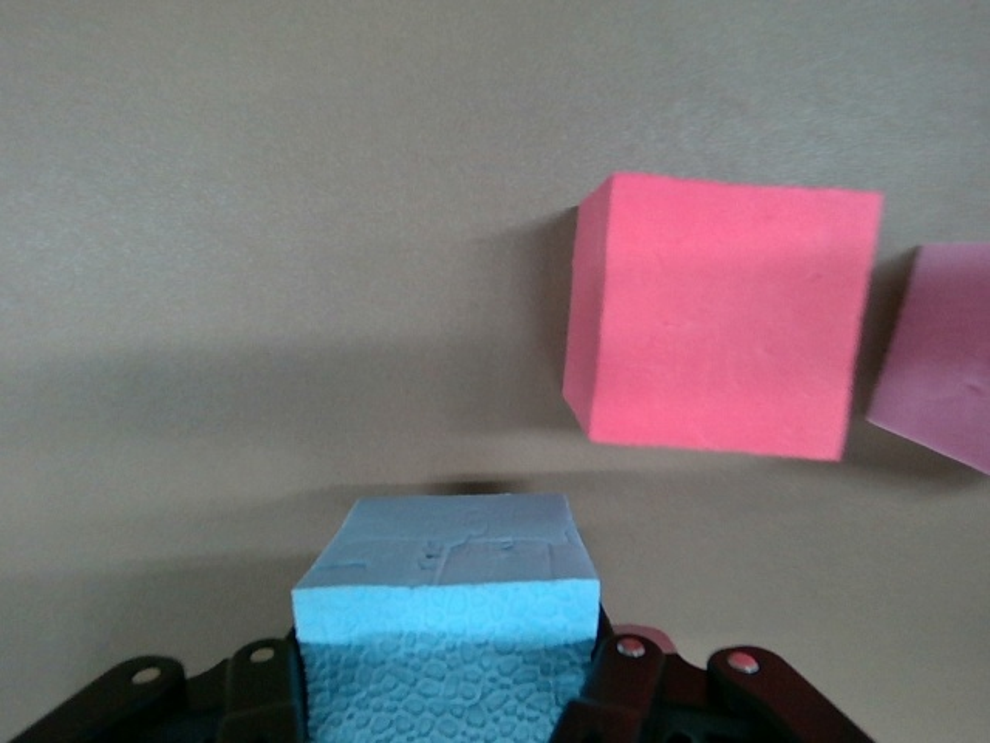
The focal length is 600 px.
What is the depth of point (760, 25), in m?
0.175
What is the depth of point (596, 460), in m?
0.194
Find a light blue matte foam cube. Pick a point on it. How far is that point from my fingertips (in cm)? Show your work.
Where the fingertips would meet: pixel (459, 592), depth ≈ 16.4 cm
Light blue matte foam cube: pixel (444, 610), depth ≈ 11.0 cm
Forward = object depth − fingertip depth = 11.0 − 16.4 = -5.4 cm
Right of the fingertips ≈ 0.1 cm
Down from the fingertips ≈ -1.6 cm
Total distance = √(forward² + right² + down²) = √((-5.4)² + 0.1² + (-1.6)²) = 5.6 cm
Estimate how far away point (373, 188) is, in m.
0.182
